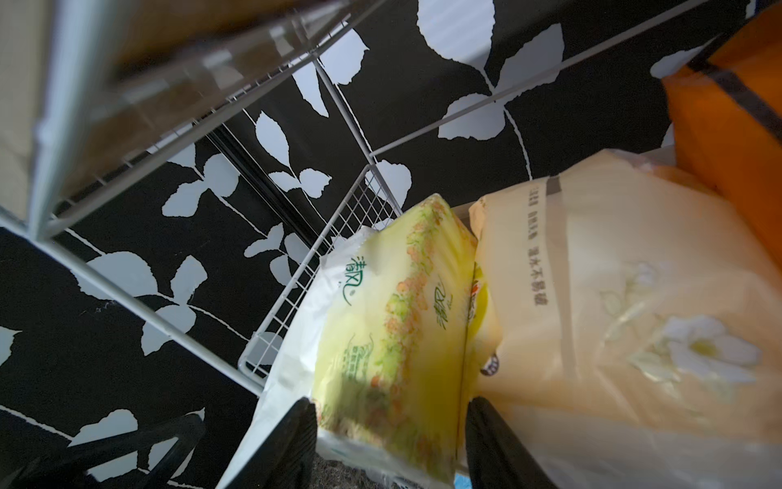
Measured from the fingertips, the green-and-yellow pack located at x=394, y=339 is two centimetres away.
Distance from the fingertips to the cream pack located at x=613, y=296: eight centimetres.
